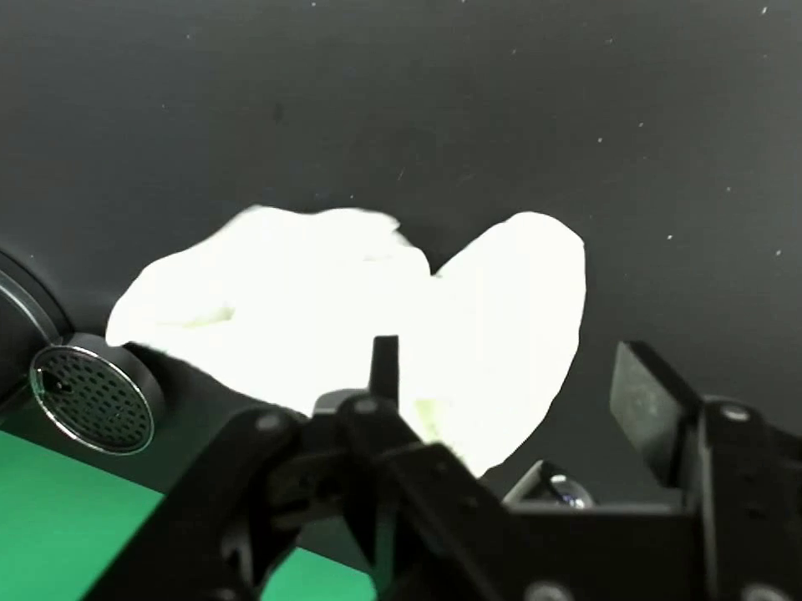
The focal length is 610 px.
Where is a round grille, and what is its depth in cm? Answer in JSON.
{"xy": [97, 393], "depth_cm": 39.8}
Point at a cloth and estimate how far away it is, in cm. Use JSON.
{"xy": [267, 305], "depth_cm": 34.8}
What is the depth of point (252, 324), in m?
0.355
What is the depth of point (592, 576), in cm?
8.2
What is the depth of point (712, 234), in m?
0.277
